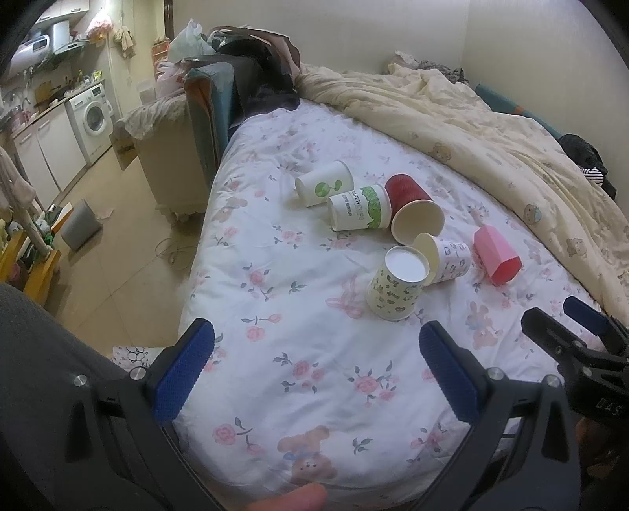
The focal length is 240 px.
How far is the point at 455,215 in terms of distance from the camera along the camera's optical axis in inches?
17.33

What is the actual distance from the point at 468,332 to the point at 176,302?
35.21 inches

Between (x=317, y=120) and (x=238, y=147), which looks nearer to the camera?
(x=238, y=147)

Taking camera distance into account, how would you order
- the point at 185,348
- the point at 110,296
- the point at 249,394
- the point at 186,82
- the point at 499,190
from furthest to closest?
the point at 110,296 → the point at 499,190 → the point at 186,82 → the point at 249,394 → the point at 185,348

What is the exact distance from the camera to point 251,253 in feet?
1.058

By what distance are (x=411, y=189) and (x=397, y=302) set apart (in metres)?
0.190

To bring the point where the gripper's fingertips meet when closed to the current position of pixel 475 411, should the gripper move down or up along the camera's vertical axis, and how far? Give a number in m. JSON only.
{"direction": "down", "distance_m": 0.017}

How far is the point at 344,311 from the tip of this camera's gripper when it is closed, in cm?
16.5

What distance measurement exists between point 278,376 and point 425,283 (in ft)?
0.723

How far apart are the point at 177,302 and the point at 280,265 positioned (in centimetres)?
67.6

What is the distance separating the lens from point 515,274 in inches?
12.25

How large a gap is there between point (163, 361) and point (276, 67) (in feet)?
4.122

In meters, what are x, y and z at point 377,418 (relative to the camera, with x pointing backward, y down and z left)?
(-0.196, 0.166, -0.062)

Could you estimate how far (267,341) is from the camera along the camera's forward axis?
241 millimetres

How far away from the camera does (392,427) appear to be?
0.187 meters

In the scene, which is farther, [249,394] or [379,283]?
[379,283]

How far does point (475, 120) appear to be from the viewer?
745mm

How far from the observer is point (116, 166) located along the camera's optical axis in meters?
1.431

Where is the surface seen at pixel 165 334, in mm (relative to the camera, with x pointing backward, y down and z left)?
(-701, 289, 531)

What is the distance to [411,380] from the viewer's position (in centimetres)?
22.8

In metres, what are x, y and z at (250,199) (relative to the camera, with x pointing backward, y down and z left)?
(-0.389, -0.089, 0.110)

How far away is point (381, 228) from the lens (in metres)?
0.389

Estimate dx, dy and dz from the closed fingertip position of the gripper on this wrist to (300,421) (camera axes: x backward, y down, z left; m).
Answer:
(-0.064, 0.130, 0.014)

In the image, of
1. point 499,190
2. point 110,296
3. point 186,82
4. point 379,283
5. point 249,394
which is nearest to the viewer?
point 249,394

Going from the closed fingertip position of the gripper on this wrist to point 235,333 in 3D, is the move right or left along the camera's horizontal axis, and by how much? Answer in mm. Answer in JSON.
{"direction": "left", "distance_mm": 86}

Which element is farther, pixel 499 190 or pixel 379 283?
pixel 499 190

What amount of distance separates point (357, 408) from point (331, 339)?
0.085 m
